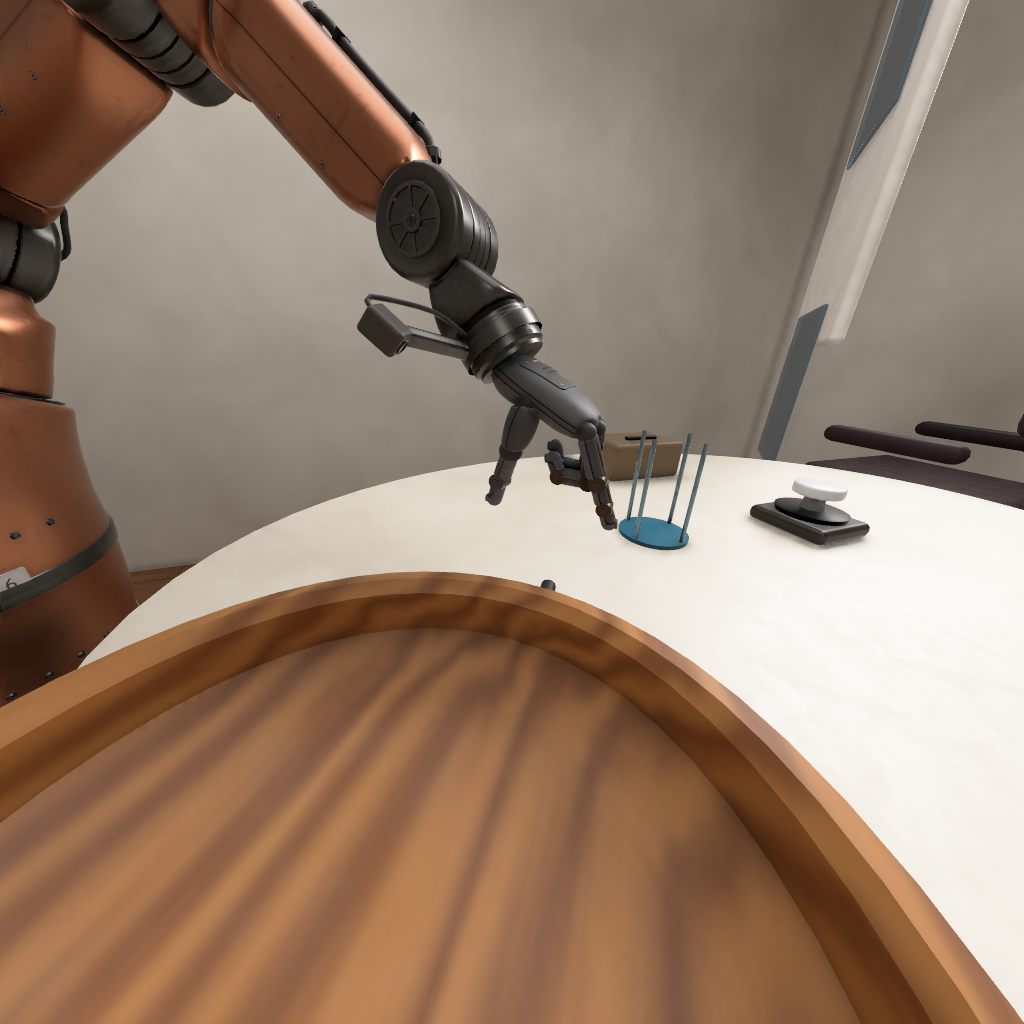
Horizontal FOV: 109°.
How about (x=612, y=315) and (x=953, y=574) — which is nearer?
(x=953, y=574)

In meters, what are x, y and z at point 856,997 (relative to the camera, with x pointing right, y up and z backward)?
(0.112, -0.158, -0.119)

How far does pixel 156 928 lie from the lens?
149 millimetres

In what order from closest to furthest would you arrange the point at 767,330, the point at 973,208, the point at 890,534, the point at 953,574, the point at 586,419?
the point at 586,419, the point at 953,574, the point at 890,534, the point at 973,208, the point at 767,330

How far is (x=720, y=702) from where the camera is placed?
0.586 ft

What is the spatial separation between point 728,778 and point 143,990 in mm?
248

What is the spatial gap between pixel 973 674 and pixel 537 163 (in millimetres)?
2078

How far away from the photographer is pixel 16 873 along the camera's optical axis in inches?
5.89

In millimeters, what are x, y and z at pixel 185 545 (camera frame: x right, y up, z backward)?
(-1482, -152, -1650)

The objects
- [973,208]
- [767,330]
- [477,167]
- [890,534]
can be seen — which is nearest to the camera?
[890,534]

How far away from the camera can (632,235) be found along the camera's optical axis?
71.63 inches

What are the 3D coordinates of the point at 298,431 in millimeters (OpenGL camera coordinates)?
(-960, 362, -1634)

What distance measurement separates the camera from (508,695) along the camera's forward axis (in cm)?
24.7

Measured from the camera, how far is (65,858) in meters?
0.159

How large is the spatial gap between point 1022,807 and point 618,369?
2.130 m

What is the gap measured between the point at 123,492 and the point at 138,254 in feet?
2.948

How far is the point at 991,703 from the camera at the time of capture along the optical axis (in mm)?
293

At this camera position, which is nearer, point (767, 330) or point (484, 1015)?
point (484, 1015)

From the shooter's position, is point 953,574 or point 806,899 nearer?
point 806,899

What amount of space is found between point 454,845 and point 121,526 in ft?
6.953

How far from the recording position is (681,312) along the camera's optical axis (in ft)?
6.835

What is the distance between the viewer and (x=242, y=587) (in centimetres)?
39.0

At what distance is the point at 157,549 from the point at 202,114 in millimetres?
1628
